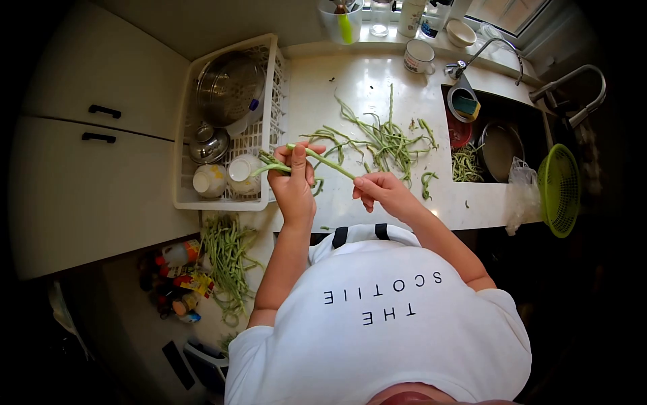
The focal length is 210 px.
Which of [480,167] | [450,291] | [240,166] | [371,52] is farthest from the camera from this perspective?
[480,167]

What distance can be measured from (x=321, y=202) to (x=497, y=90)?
0.744 m

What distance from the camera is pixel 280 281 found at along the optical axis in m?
0.336

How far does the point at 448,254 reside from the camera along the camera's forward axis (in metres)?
0.324

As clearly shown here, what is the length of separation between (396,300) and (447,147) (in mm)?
513

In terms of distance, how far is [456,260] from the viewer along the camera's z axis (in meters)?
0.318

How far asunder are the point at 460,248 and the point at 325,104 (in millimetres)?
533

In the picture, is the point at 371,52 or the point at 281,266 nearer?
the point at 281,266

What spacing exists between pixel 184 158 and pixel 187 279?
46.8cm

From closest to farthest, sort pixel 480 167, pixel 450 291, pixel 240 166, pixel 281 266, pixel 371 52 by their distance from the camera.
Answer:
pixel 450 291
pixel 281 266
pixel 240 166
pixel 371 52
pixel 480 167

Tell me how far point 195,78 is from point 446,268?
2.720 ft

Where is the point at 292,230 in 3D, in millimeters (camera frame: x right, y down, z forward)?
(-50, 51, 320)

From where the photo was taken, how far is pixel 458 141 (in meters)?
0.724

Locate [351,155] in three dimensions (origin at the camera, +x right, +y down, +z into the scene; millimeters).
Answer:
(78, -123, 582)

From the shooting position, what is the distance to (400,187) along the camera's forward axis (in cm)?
33.6

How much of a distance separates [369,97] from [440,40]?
1.193 feet

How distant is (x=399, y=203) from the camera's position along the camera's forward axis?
33.1 cm

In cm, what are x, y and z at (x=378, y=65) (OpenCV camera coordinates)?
(17.5, -43.5, 55.4)

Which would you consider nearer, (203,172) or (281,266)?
(281,266)

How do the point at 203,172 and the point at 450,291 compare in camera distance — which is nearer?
the point at 450,291

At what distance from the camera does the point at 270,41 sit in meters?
0.453

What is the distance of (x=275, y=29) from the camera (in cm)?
45.0

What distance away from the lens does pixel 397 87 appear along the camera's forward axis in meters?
0.546
